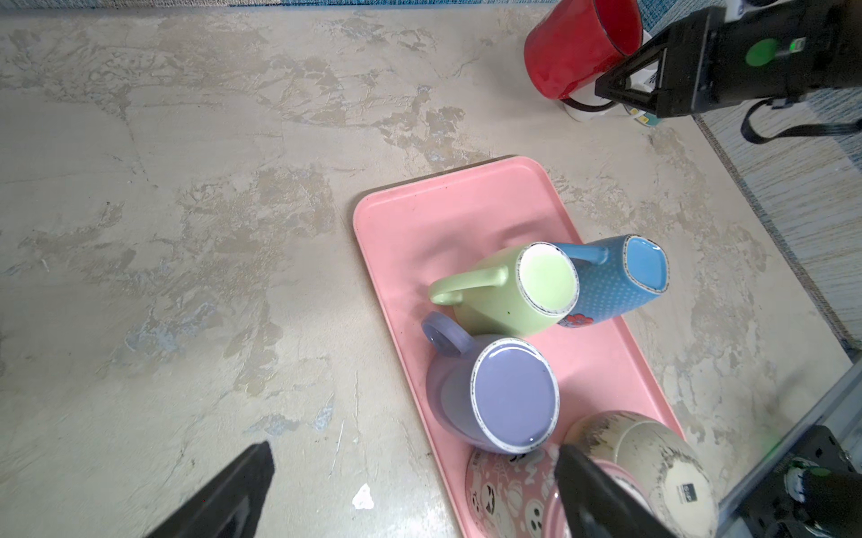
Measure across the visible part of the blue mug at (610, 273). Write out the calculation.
Physical size: about 7.1 cm
Edges: (606, 238), (615, 316)
Size in pixels = sqrt((615 - 606)^2 + (316 - 238)^2) = 79 px
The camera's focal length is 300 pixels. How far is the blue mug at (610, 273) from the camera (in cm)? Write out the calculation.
Depth = focal length * physical size / size in pixels = 300 * 7.1 / 79 = 27.0 cm
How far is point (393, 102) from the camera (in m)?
0.39
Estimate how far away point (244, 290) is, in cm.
28.0
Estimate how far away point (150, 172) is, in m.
0.29
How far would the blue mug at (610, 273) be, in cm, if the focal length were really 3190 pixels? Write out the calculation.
Depth = focal length * physical size / size in pixels = 3190 * 7.1 / 79 = 286.7 cm
